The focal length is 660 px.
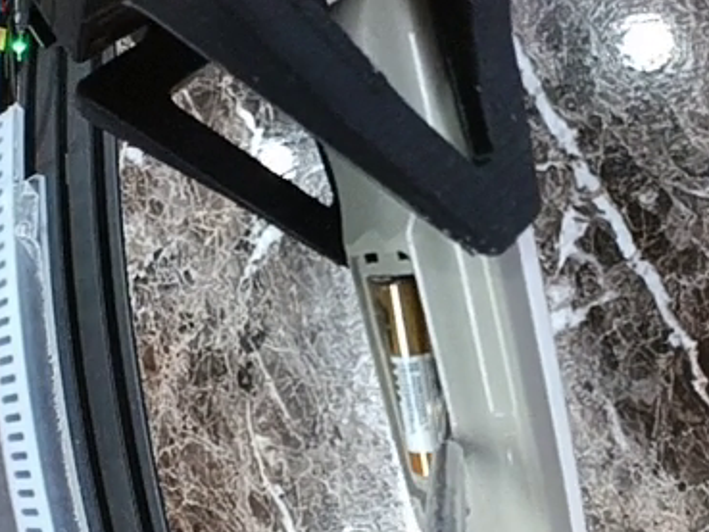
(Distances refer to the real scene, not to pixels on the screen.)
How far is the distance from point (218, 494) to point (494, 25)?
0.237m

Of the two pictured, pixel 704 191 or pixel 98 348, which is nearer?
pixel 704 191

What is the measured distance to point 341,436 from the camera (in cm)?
25.0

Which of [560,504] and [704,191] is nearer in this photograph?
[560,504]

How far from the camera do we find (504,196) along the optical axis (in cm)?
10.8

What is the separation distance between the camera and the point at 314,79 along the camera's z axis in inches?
3.39

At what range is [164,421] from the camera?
0.290 metres

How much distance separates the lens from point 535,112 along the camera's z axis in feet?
0.742

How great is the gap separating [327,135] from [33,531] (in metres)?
0.342

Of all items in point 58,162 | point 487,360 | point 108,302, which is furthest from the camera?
point 58,162

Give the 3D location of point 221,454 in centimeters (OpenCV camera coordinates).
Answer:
(-5.9, 8.1, 27.5)

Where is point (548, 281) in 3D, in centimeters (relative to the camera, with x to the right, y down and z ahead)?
(6.7, 0.5, 22.0)

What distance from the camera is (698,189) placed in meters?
0.199

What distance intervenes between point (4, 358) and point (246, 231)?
186 millimetres

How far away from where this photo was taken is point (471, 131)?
108 millimetres

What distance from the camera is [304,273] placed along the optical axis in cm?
26.3

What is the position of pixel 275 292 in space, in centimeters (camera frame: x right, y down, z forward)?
(-3.2, 1.1, 26.8)

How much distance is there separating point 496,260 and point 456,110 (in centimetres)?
2.7

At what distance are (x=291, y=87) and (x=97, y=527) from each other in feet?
0.983

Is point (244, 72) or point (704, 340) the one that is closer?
point (244, 72)

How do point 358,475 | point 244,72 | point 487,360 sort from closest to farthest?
point 244,72, point 487,360, point 358,475

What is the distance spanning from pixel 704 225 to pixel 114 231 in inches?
10.34

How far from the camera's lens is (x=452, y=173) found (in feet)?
0.334
